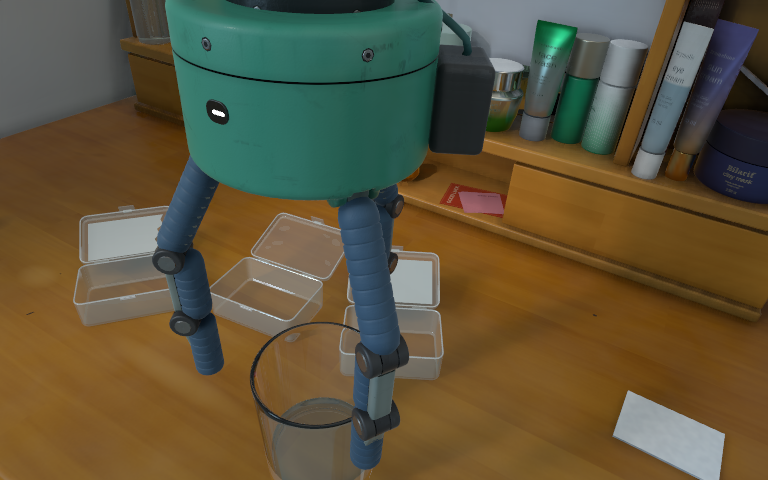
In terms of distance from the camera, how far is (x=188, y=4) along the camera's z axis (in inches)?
6.69

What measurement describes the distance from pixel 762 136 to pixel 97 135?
80.1 centimetres

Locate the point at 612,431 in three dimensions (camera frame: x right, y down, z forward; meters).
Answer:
(0.170, 0.142, 0.394)

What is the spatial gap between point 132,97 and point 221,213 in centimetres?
42.0

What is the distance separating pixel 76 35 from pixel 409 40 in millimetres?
830

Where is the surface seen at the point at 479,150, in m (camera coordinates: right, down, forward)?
(0.038, -0.036, 0.212)

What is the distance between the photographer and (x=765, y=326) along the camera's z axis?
499 millimetres

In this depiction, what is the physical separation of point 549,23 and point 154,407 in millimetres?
483

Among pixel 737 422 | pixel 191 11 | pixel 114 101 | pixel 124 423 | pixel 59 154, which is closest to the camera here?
pixel 191 11

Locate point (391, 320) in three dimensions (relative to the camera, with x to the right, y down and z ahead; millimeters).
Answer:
(3, 31, 205)

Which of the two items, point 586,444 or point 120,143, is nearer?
point 586,444

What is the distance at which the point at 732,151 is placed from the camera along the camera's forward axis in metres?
0.46

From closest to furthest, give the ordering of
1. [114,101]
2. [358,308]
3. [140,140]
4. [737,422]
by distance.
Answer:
[358,308]
[737,422]
[140,140]
[114,101]

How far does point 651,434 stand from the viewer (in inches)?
15.41

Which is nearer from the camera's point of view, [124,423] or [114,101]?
[124,423]

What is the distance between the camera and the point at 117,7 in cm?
84.6

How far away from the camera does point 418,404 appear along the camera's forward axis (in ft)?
1.33

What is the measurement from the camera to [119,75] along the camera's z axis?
2.913ft

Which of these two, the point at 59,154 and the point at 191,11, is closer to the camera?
the point at 191,11

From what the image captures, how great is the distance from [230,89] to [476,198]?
50.1 centimetres

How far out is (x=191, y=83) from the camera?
178mm

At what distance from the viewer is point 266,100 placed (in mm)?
167

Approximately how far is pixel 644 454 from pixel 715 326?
0.18 m
